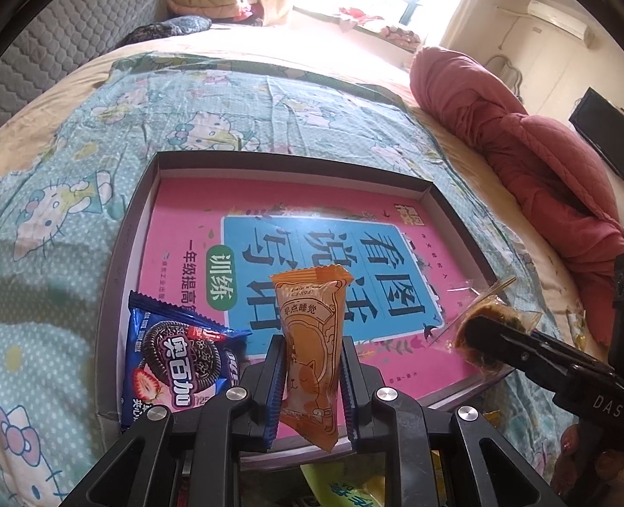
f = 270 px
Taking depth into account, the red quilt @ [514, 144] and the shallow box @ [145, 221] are 81 cm apart.
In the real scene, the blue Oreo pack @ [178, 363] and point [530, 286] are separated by 44 cm, point to point.
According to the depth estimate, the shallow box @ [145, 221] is 17 cm from the camera.
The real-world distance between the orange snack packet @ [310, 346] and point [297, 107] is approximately 39 cm.
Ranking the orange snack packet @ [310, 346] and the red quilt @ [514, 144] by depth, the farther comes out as the red quilt.
